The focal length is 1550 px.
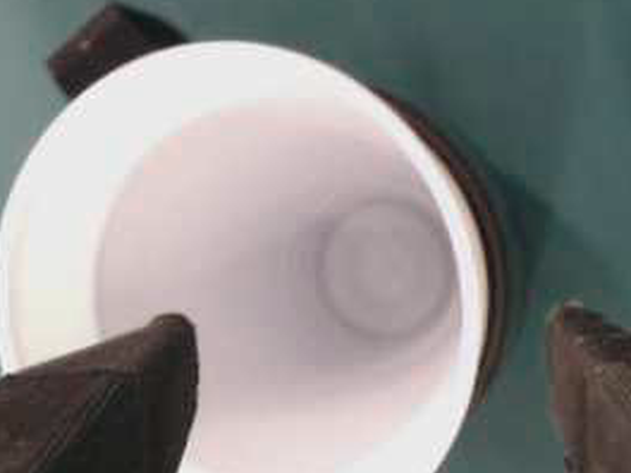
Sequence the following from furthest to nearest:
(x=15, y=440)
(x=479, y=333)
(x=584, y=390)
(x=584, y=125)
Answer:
(x=584, y=125) → (x=479, y=333) → (x=584, y=390) → (x=15, y=440)

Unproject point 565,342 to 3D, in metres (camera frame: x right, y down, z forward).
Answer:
(0.024, 0.010, 0.149)

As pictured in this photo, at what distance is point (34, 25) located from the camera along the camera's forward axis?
13.15 inches

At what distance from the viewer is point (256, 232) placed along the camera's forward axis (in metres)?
0.298

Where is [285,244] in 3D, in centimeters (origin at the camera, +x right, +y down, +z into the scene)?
(-0.6, 0.2, 30.6)

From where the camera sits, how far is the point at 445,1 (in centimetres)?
31.7

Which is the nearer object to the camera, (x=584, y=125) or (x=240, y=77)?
(x=240, y=77)

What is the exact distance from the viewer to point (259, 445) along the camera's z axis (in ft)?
0.889

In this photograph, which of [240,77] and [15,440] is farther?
[240,77]

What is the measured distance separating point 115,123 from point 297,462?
66 mm

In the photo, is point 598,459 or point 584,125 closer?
point 598,459

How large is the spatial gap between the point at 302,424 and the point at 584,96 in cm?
9.0

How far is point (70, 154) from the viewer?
0.817 feet

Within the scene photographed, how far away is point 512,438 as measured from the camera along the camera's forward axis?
0.317 meters

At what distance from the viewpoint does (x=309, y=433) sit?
10.94 inches

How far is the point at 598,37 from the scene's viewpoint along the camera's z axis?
12.24 inches

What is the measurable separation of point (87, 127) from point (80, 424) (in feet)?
0.417

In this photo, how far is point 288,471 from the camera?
0.869ft

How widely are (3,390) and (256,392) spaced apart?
153mm

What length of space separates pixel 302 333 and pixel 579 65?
7.7 centimetres

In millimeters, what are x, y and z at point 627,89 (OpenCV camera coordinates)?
(62, -29, 310)

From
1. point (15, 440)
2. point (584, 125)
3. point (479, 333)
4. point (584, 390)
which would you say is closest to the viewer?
point (15, 440)

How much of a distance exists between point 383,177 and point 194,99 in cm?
6.2
